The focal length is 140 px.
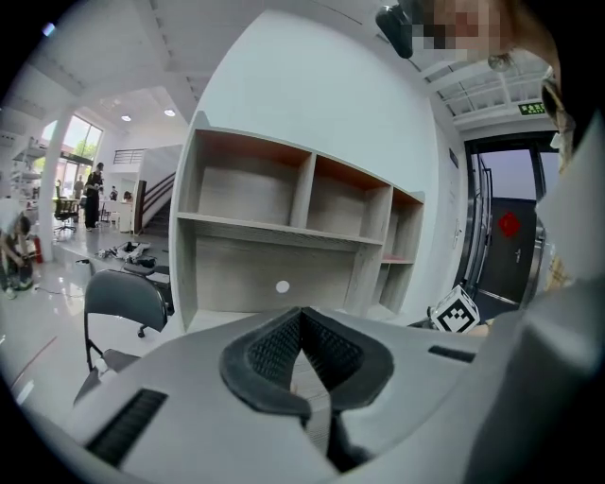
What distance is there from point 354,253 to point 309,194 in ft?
1.166

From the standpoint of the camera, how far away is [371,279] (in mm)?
475

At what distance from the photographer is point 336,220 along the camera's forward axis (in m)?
0.527

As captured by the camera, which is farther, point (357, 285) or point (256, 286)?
point (357, 285)

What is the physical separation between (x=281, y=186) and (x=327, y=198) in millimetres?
172

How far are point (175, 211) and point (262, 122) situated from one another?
37.9 cm

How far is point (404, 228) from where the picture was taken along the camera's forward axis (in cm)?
60.1

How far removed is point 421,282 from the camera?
840mm

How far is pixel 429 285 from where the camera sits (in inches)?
36.51

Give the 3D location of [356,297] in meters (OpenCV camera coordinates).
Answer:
(0.230, 0.236, 0.536)

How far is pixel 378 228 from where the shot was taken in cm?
47.4

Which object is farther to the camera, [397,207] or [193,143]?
[397,207]

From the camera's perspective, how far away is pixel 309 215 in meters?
0.491

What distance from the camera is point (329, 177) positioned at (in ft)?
1.571

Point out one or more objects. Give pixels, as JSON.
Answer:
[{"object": "chair", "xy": [124, 297]}]

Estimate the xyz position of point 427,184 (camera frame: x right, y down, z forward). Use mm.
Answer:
(829, -360, 710)

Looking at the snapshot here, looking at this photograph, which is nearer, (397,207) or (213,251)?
(213,251)

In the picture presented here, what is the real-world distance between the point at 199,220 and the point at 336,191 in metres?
0.446
